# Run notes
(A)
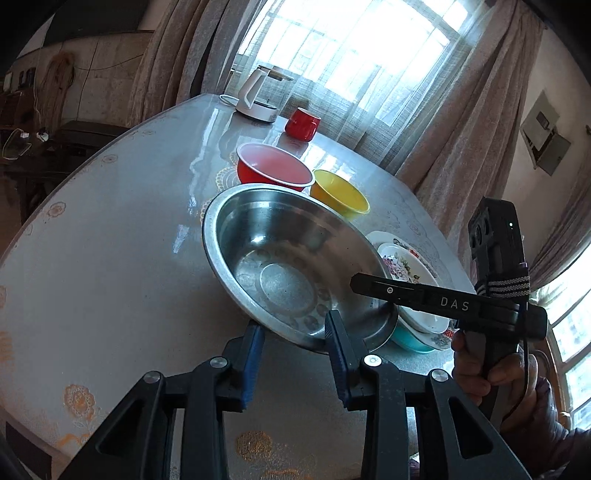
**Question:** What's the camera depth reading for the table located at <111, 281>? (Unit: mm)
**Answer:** 142 millimeters.

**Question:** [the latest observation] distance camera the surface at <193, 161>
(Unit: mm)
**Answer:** It's roughly 303 millimeters from the lens.

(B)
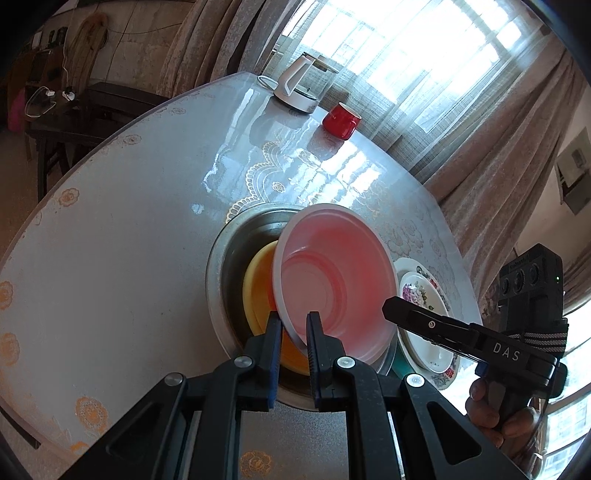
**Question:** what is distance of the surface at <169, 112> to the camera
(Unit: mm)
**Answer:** The depth is 275 millimeters.

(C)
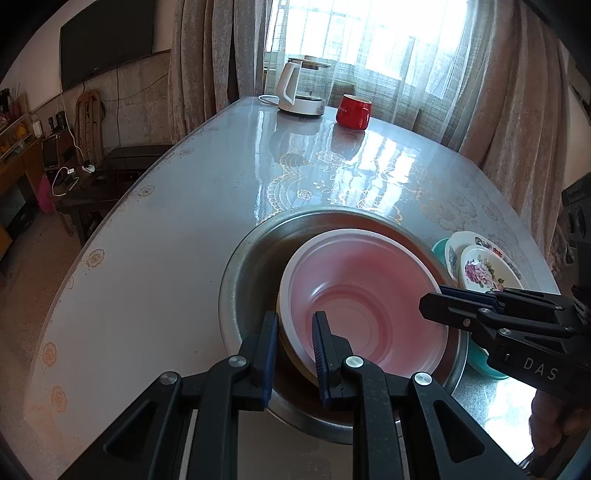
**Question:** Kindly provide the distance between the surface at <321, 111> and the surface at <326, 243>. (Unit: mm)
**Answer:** It's about 548 millimeters.

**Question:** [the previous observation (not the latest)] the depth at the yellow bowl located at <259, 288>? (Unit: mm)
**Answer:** It's about 158 millimeters away.

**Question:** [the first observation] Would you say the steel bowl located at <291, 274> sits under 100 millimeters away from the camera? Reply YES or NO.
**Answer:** NO.

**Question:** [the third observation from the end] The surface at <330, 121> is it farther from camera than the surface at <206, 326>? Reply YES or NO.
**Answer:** YES.

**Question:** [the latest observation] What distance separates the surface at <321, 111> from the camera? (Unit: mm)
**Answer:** Close to 530 millimeters.

